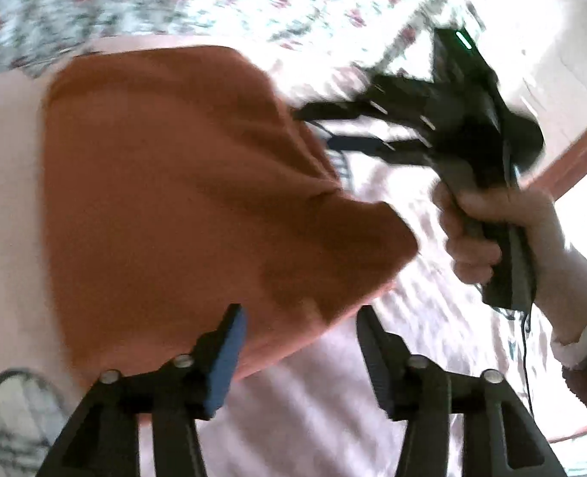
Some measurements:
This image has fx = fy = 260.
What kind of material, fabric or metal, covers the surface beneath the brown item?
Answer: Fabric
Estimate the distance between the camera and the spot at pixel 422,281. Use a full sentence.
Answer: The spot at pixel 422,281 has a depth from the camera of 25.7 cm.
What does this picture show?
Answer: A rust-brown piece of cloth or clothing lies on a patterned, light-coloured fabric, with black gripper fingers at the bottom and a hand holding another black gripper at the right.
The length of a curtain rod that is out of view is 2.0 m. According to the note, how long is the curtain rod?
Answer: 2.0 m
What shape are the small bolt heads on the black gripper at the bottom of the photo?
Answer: Round
